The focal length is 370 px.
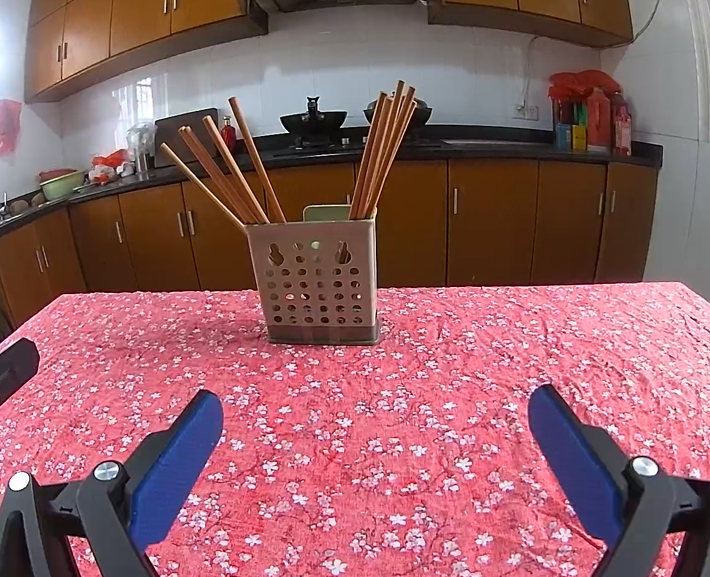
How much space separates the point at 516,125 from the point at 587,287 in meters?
1.651

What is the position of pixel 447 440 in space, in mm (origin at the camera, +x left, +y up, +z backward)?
(-70, -117, -259)

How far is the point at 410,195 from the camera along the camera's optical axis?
141.0 centimetres

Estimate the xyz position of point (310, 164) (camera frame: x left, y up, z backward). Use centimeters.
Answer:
(17.6, 47.9, -136.5)

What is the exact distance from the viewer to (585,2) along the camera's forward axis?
1.135 metres

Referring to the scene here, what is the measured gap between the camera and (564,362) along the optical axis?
1.084 feet

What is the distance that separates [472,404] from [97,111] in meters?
2.592

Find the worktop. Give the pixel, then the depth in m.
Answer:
[437, 435], 0.266 m

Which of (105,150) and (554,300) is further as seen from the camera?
(105,150)

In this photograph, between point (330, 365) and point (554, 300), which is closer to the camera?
point (330, 365)

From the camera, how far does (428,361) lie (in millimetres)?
357

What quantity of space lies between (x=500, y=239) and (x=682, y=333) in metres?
1.185

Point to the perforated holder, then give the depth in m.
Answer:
(318,286), 0.371 m

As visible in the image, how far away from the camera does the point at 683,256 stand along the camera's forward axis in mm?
1195

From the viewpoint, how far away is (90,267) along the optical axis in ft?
5.076

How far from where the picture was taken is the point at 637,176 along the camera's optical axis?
1.308m

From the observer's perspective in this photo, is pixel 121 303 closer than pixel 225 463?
No

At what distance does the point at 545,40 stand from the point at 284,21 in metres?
1.464

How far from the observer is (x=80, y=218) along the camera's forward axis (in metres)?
1.440
